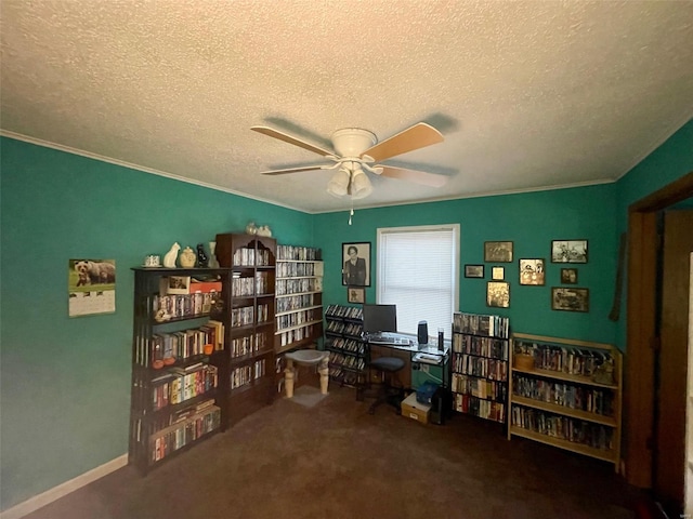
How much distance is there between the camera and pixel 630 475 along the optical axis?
2.18m

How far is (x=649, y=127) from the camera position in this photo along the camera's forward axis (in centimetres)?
162

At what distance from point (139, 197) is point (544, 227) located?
3.91 m

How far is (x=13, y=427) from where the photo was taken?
1833 mm

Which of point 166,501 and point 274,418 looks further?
point 274,418

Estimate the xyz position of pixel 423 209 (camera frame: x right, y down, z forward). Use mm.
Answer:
(1005, -654, 3648)

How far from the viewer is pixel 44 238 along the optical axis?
1938 millimetres

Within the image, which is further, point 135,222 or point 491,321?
point 491,321

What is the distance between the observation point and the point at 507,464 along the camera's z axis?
2398 millimetres

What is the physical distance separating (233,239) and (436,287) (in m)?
2.49

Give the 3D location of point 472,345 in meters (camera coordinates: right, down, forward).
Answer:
(1.35, 0.92, 3.01)

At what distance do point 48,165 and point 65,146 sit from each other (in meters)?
0.18

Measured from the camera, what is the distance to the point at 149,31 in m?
0.99

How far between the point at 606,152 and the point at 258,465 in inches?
143

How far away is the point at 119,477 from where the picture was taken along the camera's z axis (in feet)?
7.23

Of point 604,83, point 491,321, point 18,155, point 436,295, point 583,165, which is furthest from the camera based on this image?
point 436,295

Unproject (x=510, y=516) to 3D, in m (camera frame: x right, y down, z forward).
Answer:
(1.11, 1.74, 1.90)

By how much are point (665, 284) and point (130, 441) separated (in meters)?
4.37

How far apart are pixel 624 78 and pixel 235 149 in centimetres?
217

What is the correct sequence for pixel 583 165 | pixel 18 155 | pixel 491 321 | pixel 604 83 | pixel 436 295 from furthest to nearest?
pixel 436 295 → pixel 491 321 → pixel 583 165 → pixel 18 155 → pixel 604 83

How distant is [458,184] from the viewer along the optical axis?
9.44 ft

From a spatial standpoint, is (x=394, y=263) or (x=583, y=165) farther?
(x=394, y=263)

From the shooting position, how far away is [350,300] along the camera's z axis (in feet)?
13.6
